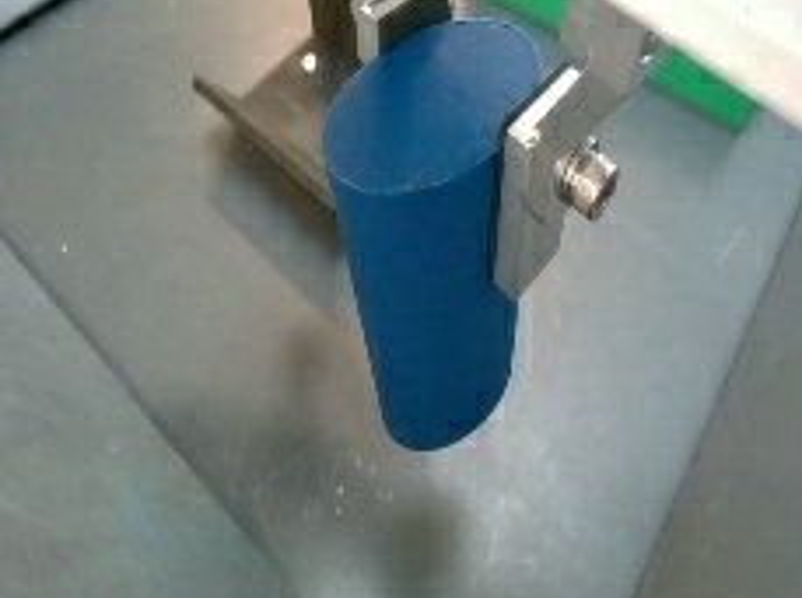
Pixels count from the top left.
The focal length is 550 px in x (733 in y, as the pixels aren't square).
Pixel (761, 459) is 32 mm above the tabletop.
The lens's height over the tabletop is 264 mm.
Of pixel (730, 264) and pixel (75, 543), pixel (75, 543) is higher.
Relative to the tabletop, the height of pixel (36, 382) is 36 mm.
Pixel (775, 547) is 46 mm above the tabletop.
